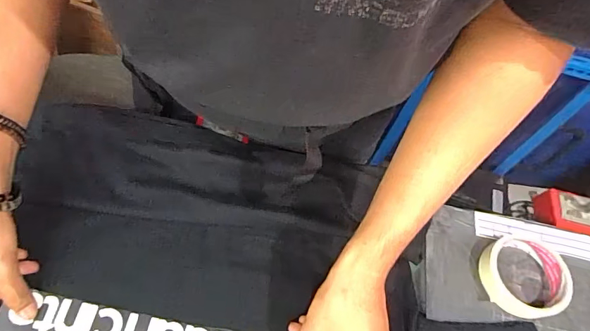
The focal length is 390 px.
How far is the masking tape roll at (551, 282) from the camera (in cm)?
44.4
